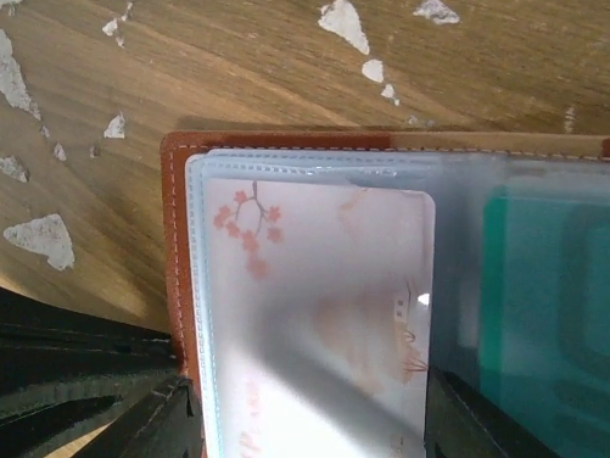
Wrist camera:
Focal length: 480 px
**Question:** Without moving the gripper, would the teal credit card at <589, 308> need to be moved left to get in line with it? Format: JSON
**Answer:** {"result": true}

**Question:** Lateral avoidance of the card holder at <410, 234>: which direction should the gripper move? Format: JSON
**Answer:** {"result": "left"}

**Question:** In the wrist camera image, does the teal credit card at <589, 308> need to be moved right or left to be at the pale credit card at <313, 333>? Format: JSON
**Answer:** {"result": "left"}

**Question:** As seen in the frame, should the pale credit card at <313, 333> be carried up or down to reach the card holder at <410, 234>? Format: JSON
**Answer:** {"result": "up"}

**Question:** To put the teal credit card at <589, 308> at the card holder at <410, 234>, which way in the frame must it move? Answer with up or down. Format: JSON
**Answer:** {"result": "up"}

